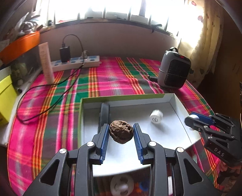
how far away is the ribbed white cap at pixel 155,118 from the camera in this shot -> Roughly 18.9 cm.
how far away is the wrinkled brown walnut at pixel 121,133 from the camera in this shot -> Roughly 10.2 cm.
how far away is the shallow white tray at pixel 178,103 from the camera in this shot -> Roughly 21.6 cm.
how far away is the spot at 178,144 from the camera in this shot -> Roughly 16.3 cm.
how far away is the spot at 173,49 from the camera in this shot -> Roughly 25.9 cm.
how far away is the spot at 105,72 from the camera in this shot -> Roughly 32.7 cm.
